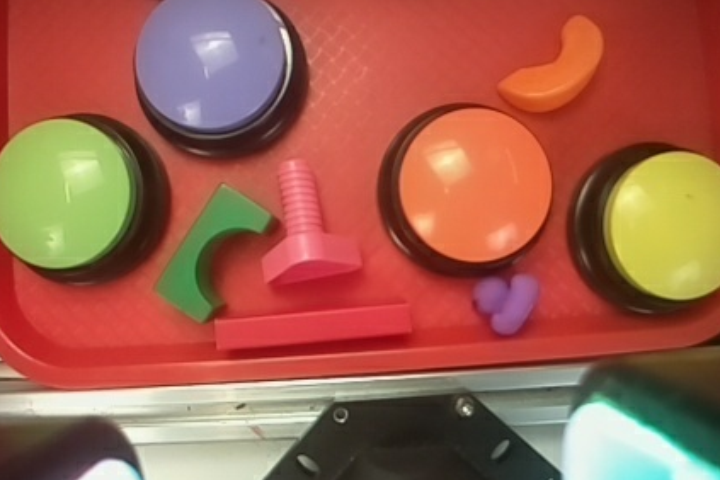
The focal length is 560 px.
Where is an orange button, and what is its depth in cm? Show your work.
Pixel: (475, 174)
Edge pixels: (474, 106), (474, 264)
Span in pixels = 264 − 106 = 158 px
Physical span ≈ 7.4 cm
Distance = focal length × physical span / span in pixels = 560 × 7.4 / 158 = 26.2 cm
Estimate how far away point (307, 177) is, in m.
0.281
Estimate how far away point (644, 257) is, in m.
0.259
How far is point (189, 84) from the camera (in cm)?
26.6
